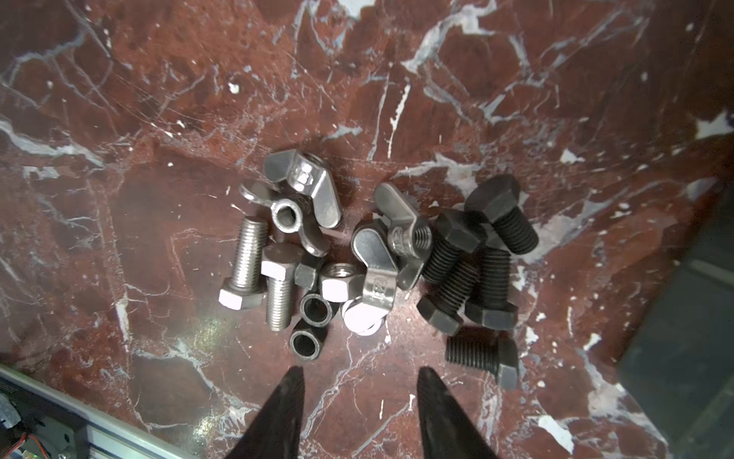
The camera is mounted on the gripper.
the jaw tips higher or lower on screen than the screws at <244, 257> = Lower.
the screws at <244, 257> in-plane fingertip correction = Left by 67 mm, up by 7 mm.
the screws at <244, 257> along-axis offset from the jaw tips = 65 mm.
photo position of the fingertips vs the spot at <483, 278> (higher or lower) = Lower.
